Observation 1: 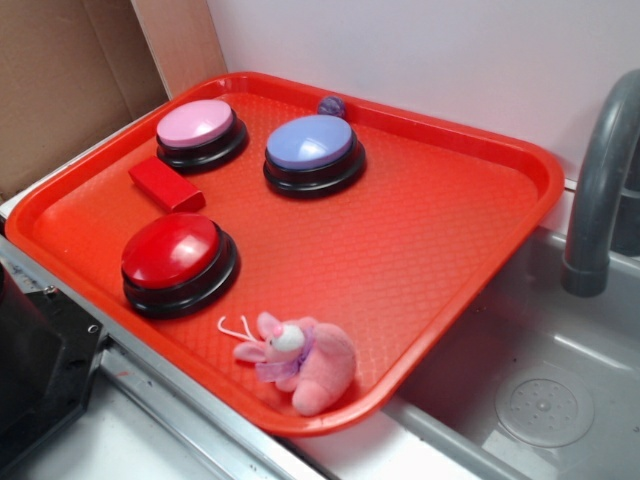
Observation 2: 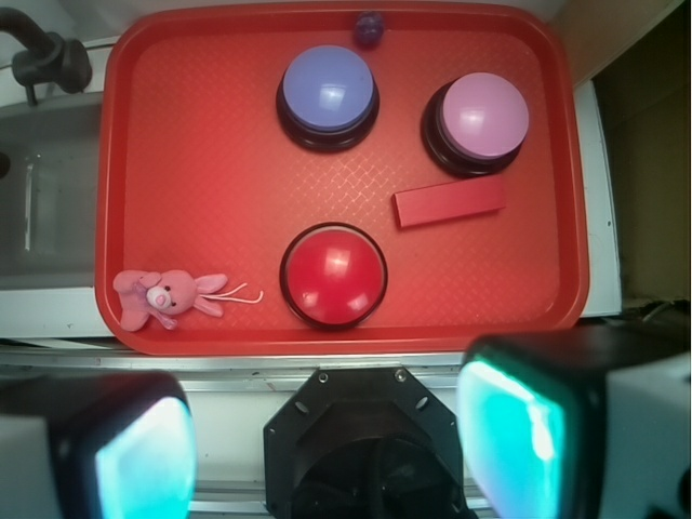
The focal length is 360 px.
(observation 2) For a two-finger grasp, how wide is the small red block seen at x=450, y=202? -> about 2.9 centimetres
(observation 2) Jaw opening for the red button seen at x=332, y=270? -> about 8.1 centimetres
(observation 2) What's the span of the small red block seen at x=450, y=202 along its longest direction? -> about 9.1 centimetres
